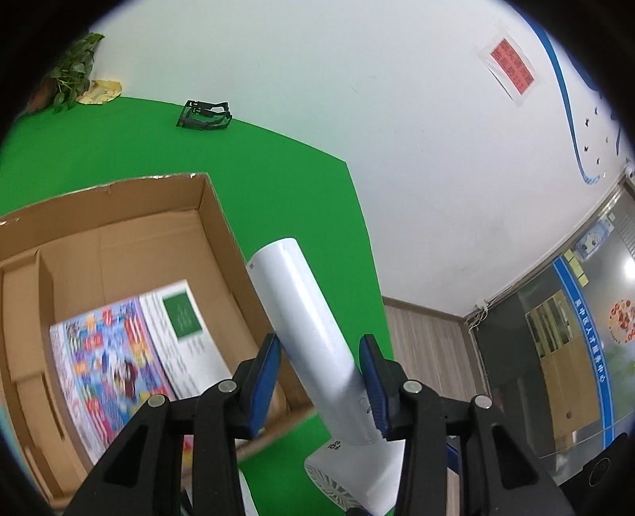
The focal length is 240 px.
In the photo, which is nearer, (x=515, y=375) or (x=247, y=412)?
(x=247, y=412)

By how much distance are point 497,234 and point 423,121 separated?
88.5cm

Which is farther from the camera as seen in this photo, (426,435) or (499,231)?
(499,231)

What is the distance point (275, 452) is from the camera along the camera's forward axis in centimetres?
23.9

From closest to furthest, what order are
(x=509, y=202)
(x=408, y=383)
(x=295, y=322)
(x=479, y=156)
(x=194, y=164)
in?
(x=408, y=383), (x=295, y=322), (x=194, y=164), (x=479, y=156), (x=509, y=202)

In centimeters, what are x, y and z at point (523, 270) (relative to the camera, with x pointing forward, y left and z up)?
(148.4, -167.3, 1.5)

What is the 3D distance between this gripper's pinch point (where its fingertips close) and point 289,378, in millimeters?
166

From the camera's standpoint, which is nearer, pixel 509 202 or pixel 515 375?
pixel 509 202

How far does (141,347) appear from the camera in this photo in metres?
0.195

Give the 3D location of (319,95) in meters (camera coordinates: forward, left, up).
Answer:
(0.655, -0.003, 0.586)

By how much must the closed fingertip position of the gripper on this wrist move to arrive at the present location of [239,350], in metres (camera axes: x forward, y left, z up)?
(0.155, 0.099, -0.063)

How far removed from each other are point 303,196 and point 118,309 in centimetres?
47.9

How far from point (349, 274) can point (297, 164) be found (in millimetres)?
387

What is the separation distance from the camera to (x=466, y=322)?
78.93 inches

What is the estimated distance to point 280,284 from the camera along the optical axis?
0.107 meters

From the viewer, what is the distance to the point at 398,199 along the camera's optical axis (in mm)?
1006

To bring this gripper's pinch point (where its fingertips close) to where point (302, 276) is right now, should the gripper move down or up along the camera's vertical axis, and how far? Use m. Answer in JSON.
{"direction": "up", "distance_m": 0.033}

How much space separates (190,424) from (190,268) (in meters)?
0.293

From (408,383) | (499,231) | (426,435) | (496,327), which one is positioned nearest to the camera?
(426,435)

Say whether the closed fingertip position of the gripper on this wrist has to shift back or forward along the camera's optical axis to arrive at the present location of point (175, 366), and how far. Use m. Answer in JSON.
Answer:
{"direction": "forward", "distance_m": 0.074}

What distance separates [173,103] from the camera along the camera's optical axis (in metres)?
0.601

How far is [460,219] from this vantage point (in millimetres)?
1086

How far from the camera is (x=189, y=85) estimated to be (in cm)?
56.6

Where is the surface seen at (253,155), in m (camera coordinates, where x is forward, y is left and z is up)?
(0.592, 0.178, 0.317)

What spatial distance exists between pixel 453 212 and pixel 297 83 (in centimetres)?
90.7

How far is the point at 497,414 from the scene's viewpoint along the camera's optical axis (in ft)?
0.172

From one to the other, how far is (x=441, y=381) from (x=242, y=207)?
1.779m
